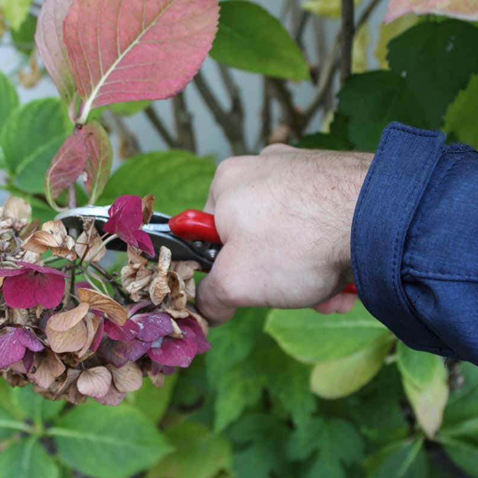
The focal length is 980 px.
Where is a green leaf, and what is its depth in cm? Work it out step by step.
Pixel: (323, 333)
Edge pixels: (267, 333), (387, 331)
Apparent size = √((387 - 267)² + (333 - 331)²) = 120 px
Actual size ≈ 9.1 cm
Distance from the camera = focal length × actual size / apparent size = 980 × 9.1 / 120 = 74.3 cm
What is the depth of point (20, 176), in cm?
69.0
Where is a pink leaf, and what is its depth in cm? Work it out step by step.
Pixel: (81, 162)
Edge pixels: (49, 201), (105, 131)
Apparent size = √((105 - 49)² + (201 - 131)²) = 90 px
Actual size ≈ 4.8 cm
Distance from the camera = focal length × actual size / apparent size = 980 × 4.8 / 90 = 52.3 cm
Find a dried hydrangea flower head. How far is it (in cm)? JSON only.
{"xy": [67, 305], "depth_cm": 49.0}
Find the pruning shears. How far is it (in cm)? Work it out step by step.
Pixel: (161, 232)
Edge pixels: (57, 215), (221, 242)
Apparent size = √((221 - 57)² + (242 - 215)²) = 166 px
Actual size ≈ 9.5 cm
Distance from the camera = focal length × actual size / apparent size = 980 × 9.5 / 166 = 56.1 cm
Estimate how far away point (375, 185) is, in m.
0.491
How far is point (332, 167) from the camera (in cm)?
53.6
